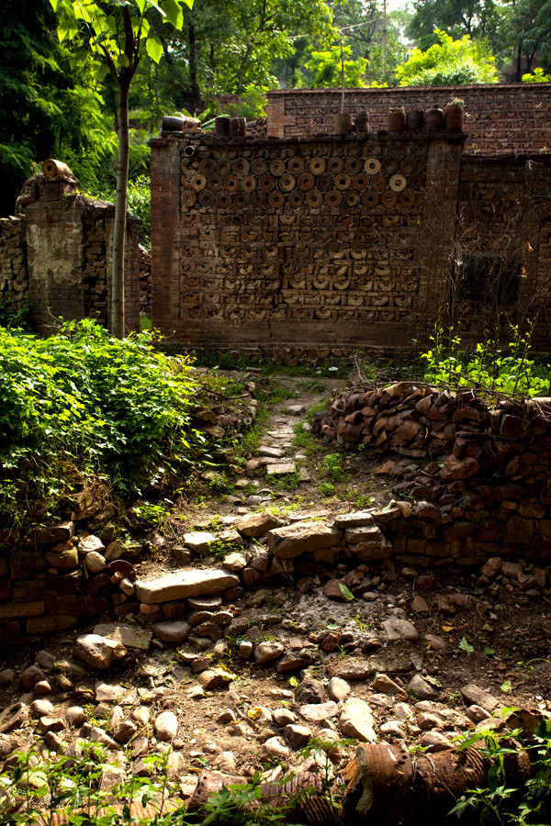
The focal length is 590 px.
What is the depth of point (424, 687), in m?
3.38
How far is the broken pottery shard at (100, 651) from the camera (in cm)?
354.5
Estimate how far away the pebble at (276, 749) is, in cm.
288.1
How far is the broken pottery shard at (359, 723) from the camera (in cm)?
302.0
